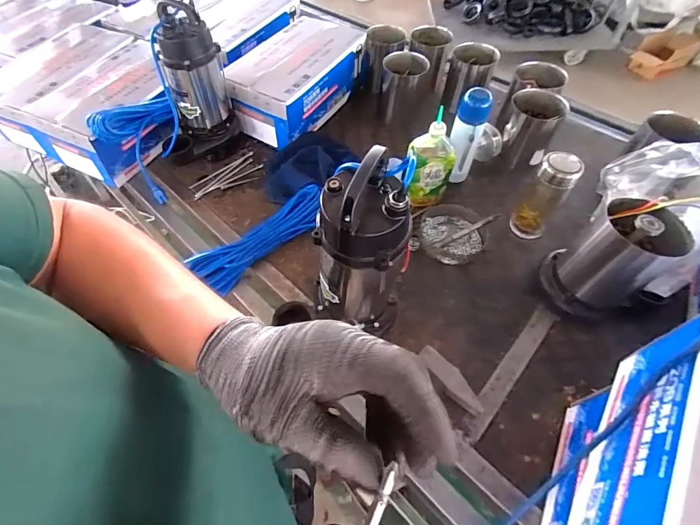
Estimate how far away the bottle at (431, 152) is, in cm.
85.8
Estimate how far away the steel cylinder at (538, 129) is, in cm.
95.9
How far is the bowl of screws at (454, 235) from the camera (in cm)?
84.6
